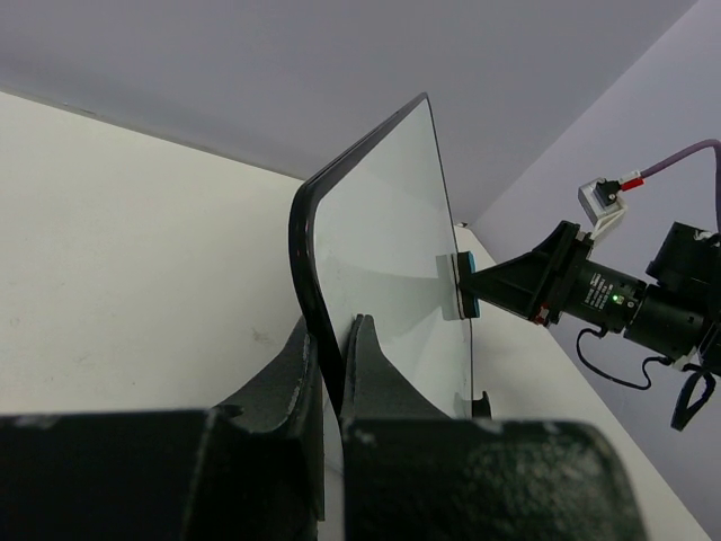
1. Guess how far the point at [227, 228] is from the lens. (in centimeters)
44.5 cm
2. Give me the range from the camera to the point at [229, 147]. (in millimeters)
580 mm
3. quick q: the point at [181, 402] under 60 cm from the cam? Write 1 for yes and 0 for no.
1
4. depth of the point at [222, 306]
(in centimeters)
36.8 cm
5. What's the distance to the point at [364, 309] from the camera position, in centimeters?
15.1 cm
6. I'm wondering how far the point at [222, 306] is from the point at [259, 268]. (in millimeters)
73 mm
